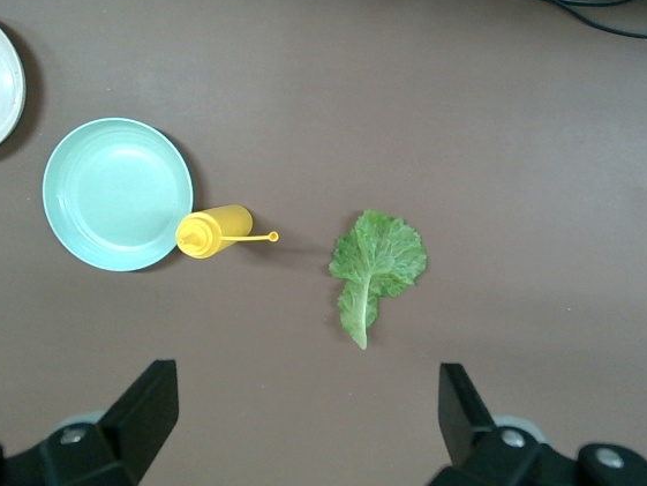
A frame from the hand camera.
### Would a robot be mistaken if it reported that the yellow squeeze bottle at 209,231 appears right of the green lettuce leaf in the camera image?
yes

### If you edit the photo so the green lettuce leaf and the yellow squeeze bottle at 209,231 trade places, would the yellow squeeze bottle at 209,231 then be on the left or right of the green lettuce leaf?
right

